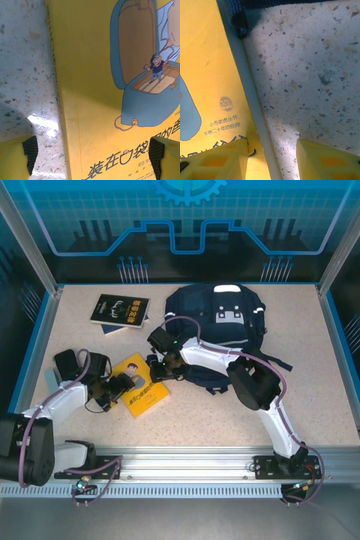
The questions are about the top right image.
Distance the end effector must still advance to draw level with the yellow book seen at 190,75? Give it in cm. 1.8 centimetres forward.
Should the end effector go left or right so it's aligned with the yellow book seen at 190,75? Left, I think.
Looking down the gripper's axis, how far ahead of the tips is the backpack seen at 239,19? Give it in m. Roughly 0.020 metres ahead of the tips.
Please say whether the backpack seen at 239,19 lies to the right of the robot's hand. no
